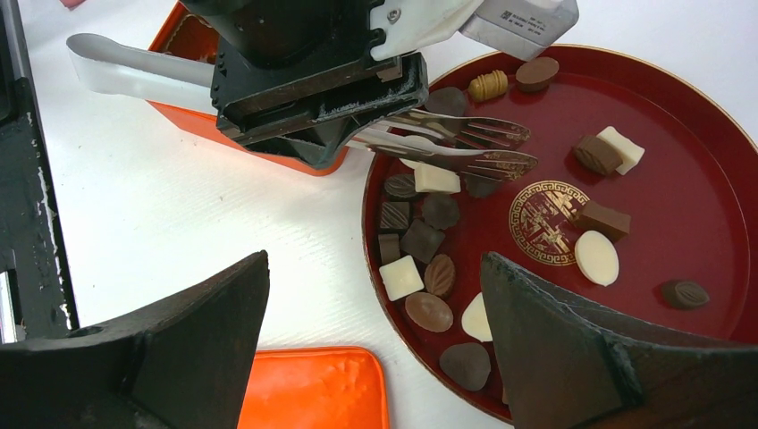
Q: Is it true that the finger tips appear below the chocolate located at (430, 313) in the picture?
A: no
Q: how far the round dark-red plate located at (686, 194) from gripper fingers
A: ~0.291 meters
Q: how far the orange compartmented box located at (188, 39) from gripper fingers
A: ~0.324 meters
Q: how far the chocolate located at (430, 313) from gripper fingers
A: ~0.147 meters
